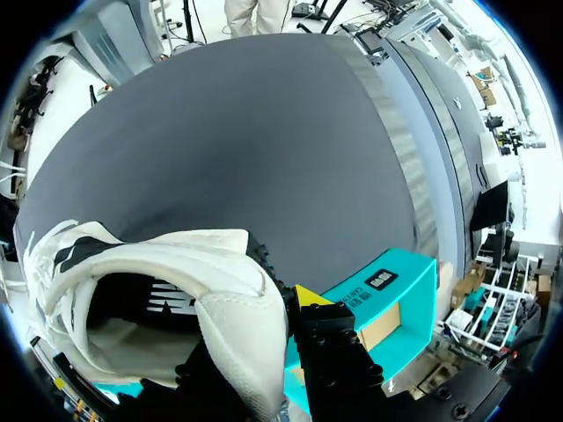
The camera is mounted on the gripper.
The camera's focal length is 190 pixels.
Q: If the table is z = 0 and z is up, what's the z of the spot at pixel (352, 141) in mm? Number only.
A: 0
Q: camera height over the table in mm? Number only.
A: 328
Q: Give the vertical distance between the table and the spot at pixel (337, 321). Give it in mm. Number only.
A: 265
